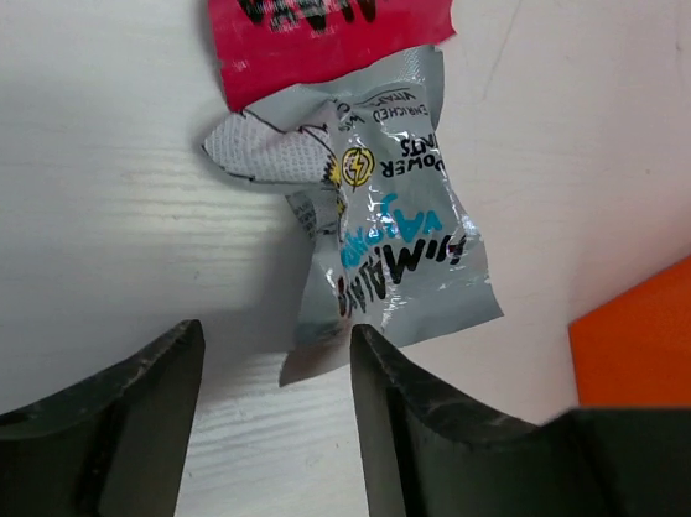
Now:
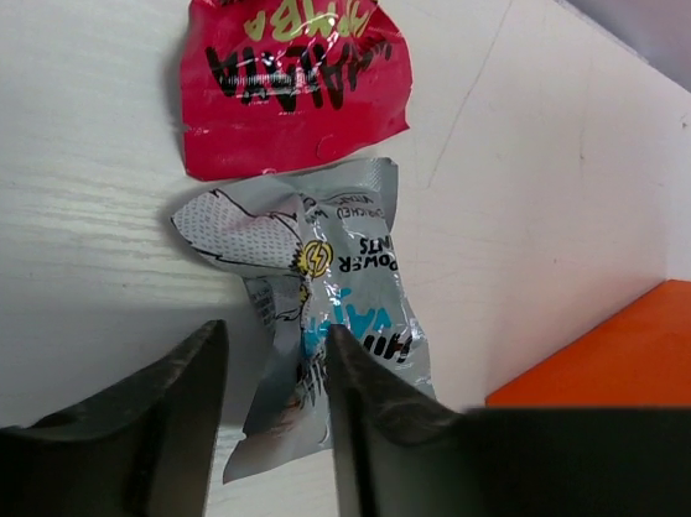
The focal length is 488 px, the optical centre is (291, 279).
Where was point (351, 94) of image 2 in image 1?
[384, 4]
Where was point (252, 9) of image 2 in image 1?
out of view
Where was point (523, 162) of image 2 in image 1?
[601, 62]
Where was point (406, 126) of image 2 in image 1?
[453, 32]
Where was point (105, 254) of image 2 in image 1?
[157, 189]
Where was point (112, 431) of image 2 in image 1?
on the gripper
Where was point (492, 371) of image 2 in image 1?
[574, 295]
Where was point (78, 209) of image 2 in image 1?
[128, 149]
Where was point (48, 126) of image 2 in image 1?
[94, 74]
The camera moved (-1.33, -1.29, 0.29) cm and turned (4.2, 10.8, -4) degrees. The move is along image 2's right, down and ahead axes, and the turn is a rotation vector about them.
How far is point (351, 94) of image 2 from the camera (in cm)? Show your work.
Same point in image 1: (384, 4)
Lens distortion: small
Without the rotation = (384, 4) rotated by (-4.2, -10.8, 4) degrees = (306, 58)
Parallax in x = 306 - 351 = -45 px
Pixels from centre = 306 - 291 = 15 px
Depth = (focal length * move right - pixels from centre * move ahead) / parallax = (488 * (-1.33) - 15 * 0.29) / (-45) = (-649.04 - 4.35) / (-45) = -653.39 / (-45) = 14.5 cm
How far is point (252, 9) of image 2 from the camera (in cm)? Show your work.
Same point in image 1: out of view, so can't triangulate
Estimated depth: about 13.0 cm
